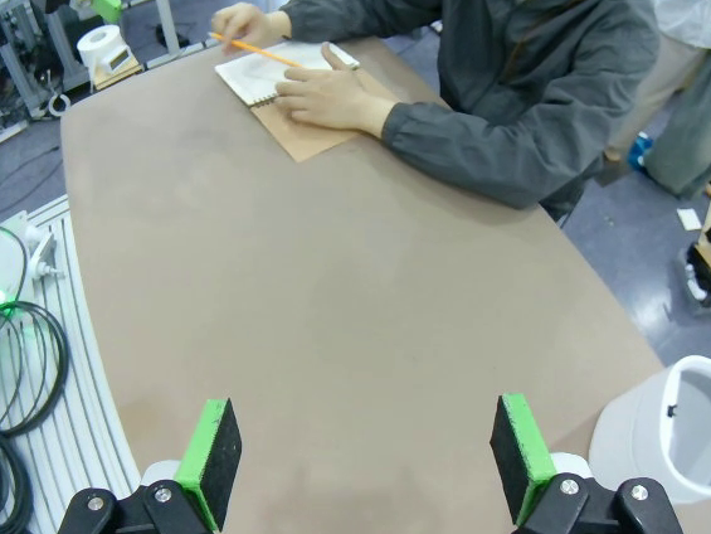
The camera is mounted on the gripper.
Give the 3D distance separating the white bin seen at (x=694, y=426) and the spiral notebook seen at (x=253, y=78).
a. 797 mm
b. 402 mm
a

Give the 3D distance separating the spot at (x=57, y=25) and the spot at (x=339, y=324).
a. 4063 mm
b. 2183 mm
b

Give the 3D distance separating the spot at (x=648, y=262) and the spot at (x=647, y=504).
a. 458 mm
b. 1970 mm
c. 950 mm
d. 4085 mm
b

Give the 3D distance separating the spot at (x=655, y=331) and the spot at (x=480, y=425).
a. 2271 mm
b. 5379 mm
c. 3495 mm
d. 1476 mm
d

Figure out whether the spiral notebook seen at (x=253, y=78) or the white bin seen at (x=694, y=426) is nearer the camera.
a. the white bin
b. the spiral notebook
a

Is the spot at (x=339, y=324) nearer to the camera than the spot at (x=648, y=262), or the other way round?
a. the spot at (x=339, y=324)
b. the spot at (x=648, y=262)
a

